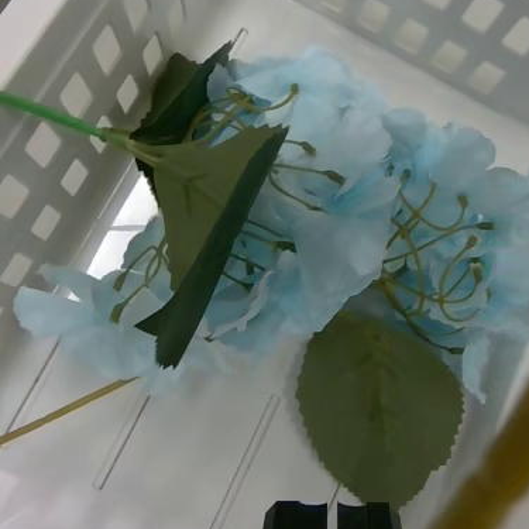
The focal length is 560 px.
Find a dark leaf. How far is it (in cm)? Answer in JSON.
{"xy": [377, 408], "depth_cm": 28.4}
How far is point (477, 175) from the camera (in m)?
0.256
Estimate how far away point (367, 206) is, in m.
0.241
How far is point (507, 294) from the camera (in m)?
0.259
